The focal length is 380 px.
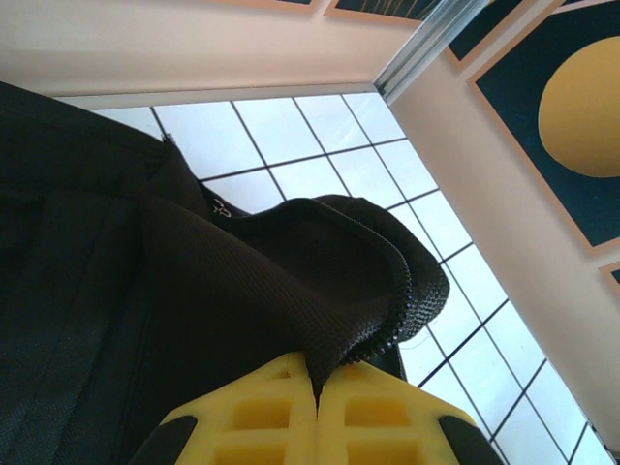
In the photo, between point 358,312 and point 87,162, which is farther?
point 87,162

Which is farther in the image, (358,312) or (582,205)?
(582,205)

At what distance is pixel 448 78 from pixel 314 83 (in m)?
0.233

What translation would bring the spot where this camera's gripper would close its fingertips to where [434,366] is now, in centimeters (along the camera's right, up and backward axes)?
(14.7, -12.1, -35.4)

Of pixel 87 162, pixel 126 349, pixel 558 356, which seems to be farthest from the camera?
pixel 558 356

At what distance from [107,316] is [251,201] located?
0.196 meters

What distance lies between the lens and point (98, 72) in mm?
370

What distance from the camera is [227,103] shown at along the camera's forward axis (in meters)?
0.464

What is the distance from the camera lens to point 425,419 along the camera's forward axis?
63mm

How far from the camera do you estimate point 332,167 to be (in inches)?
20.15

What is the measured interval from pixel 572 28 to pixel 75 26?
0.586 metres

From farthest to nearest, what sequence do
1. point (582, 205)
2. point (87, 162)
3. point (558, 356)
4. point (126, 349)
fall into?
1. point (558, 356)
2. point (582, 205)
3. point (87, 162)
4. point (126, 349)

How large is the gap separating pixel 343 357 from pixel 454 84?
66.3 cm

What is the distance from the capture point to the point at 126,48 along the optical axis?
366 millimetres

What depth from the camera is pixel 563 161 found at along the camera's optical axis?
55.4 cm

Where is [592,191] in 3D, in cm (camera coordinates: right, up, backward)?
(40.4, 6.2, -53.8)

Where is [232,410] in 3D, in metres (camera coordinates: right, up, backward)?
(-0.014, -0.031, -0.068)

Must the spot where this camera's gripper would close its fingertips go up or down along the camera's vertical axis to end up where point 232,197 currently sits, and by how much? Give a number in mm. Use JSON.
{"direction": "up", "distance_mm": 74}

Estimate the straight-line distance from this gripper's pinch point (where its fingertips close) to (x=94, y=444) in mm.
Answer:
213

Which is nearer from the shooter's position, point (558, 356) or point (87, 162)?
point (87, 162)

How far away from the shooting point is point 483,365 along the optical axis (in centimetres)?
49.1

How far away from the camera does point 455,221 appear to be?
1.978 feet

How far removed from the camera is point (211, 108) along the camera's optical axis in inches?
17.64

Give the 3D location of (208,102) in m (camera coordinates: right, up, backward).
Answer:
(-0.118, 0.157, -0.453)

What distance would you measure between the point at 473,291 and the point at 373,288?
1.663ft

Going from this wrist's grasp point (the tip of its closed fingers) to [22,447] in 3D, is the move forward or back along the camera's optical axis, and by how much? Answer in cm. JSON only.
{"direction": "forward", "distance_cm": 11.8}

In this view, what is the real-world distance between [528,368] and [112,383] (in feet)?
1.738
